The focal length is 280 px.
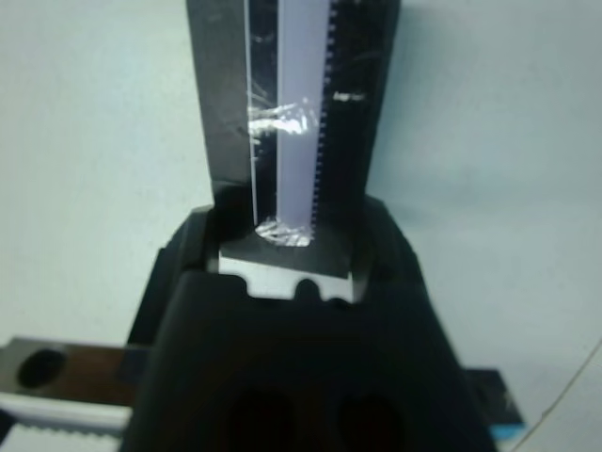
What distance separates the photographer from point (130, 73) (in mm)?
128

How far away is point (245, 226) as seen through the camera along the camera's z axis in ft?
0.332

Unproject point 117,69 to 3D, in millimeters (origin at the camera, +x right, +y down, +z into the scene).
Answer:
(-78, -74, 128)

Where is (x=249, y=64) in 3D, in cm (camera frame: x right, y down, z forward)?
(-0.9, -4.4, 7.4)

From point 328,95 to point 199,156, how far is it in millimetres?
81

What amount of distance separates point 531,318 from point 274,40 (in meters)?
0.179

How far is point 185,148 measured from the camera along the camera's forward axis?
0.136 m

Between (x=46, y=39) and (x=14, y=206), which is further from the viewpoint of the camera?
(x=14, y=206)

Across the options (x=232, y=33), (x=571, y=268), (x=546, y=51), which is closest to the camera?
(x=232, y=33)

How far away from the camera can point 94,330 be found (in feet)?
0.578

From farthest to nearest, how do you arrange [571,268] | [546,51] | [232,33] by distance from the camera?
[571,268] > [546,51] > [232,33]

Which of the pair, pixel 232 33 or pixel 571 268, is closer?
pixel 232 33

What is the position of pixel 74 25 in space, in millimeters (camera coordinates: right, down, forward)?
(-96, -93, 124)

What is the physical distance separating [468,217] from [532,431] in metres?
0.153

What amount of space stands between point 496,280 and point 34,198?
250mm

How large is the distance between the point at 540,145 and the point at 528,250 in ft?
0.161

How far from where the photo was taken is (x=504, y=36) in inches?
4.28

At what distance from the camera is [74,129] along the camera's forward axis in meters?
0.139

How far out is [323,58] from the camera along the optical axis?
0.233ft

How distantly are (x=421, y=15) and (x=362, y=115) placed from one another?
0.072 metres

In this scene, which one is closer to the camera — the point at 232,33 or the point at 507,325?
the point at 232,33

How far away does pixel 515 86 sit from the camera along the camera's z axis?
113 millimetres

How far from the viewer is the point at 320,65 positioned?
2.83 inches
